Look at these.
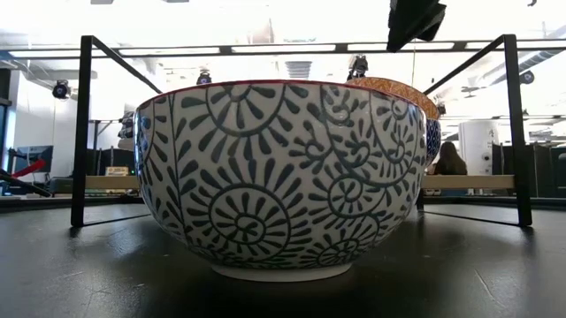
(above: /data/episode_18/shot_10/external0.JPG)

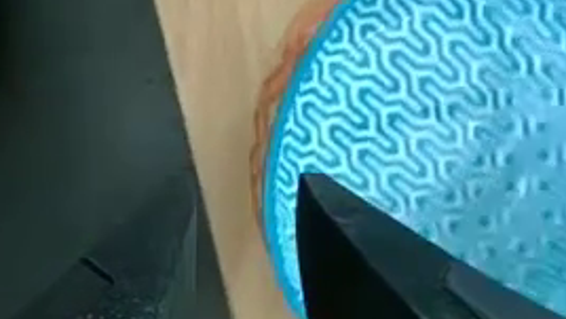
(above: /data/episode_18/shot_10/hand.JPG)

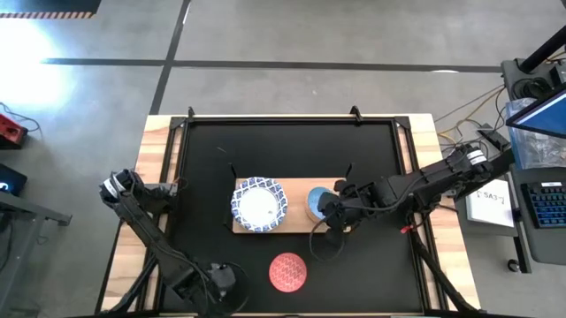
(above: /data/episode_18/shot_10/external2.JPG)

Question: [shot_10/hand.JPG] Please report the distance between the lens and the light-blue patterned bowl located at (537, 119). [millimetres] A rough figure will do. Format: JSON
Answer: {"estimate_mm": 210}

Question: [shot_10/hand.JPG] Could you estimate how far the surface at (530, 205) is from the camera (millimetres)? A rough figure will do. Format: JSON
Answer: {"estimate_mm": 210}

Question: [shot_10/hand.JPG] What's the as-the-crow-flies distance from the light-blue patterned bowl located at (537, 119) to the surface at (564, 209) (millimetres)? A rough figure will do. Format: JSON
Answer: {"estimate_mm": 27}

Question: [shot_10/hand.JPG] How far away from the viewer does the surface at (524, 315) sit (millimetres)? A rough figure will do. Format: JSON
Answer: {"estimate_mm": 69}

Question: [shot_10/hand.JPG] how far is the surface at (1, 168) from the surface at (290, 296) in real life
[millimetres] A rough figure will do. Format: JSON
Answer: {"estimate_mm": 150}

